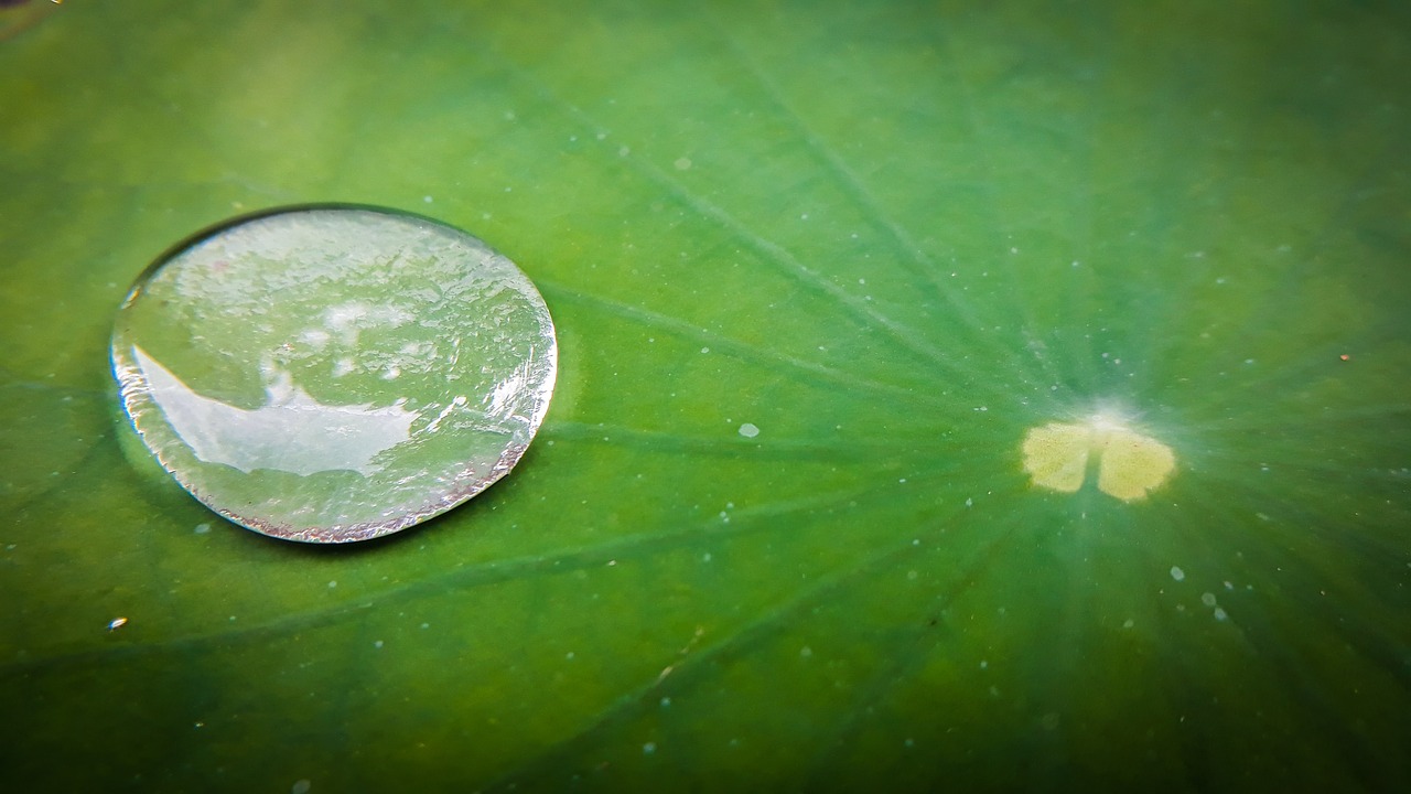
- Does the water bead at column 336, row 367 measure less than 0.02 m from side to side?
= No.
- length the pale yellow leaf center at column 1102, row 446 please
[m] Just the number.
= 0.011
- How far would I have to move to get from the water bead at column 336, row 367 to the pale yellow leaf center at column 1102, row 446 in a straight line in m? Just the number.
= 0.055
